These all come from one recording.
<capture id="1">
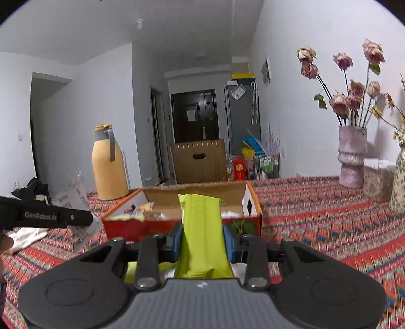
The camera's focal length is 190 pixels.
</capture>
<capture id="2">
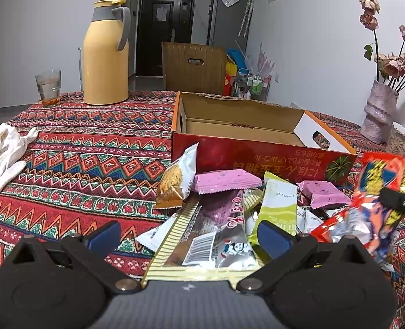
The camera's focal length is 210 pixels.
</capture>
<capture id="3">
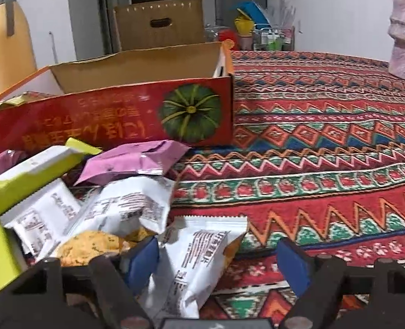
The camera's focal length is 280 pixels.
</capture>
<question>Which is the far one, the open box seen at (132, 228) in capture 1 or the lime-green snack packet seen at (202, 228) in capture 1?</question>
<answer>The open box is the more distant one.</answer>
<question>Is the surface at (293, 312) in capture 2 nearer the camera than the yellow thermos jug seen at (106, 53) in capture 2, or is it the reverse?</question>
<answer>The surface at (293, 312) in capture 2 sits closer.</answer>
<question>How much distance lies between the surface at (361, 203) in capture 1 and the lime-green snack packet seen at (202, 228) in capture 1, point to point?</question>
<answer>About 56.8 cm.</answer>
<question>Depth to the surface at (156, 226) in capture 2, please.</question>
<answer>About 22.8 cm from the camera.</answer>
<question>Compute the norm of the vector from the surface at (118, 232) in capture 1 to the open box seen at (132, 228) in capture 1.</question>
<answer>Looks like 3.7 cm.</answer>
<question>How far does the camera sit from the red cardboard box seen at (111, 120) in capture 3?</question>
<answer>Depth: 25.5 cm.</answer>
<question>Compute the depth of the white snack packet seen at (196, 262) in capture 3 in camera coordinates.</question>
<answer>12.4 cm, roughly.</answer>
